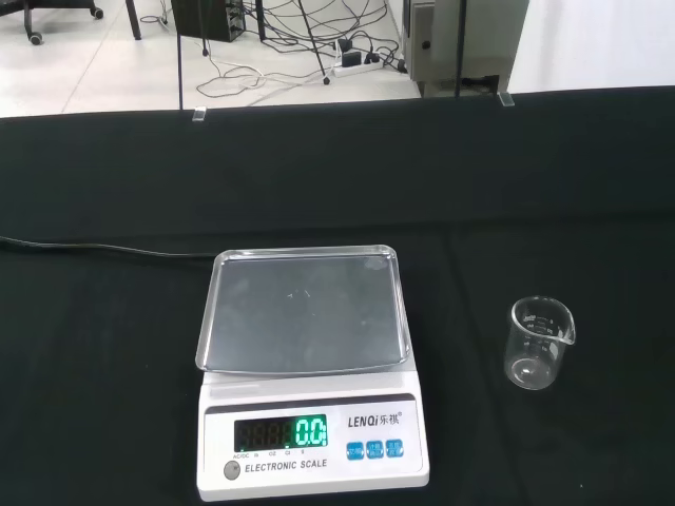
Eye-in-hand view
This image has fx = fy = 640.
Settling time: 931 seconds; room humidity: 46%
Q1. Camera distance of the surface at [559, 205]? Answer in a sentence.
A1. The estimated depth of the surface at [559, 205] from the camera is 83.6 cm.

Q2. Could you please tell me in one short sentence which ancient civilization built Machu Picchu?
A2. Machu Picchu was built by the Inca civilization.

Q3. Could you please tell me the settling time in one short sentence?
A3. The settling time is 931 seconds.

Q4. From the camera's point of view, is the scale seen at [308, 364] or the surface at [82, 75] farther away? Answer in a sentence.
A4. Of the two, the surface at [82, 75] and the scale seen at [308, 364], the farther is the surface at [82, 75].

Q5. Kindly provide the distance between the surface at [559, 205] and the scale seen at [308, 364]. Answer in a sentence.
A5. The direct distance between the surface at [559, 205] and the scale seen at [308, 364] works out to 44.7 cm.

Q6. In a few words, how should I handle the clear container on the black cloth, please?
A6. Gently, since glass can break.

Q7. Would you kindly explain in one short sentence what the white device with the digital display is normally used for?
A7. It is normally used to measure how much things weigh.

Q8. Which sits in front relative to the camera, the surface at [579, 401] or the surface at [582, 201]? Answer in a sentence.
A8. Of the two, the surface at [579, 401] and the surface at [582, 201], the one nearest the camera is the surface at [579, 401].

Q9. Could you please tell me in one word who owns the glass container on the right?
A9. Unknown

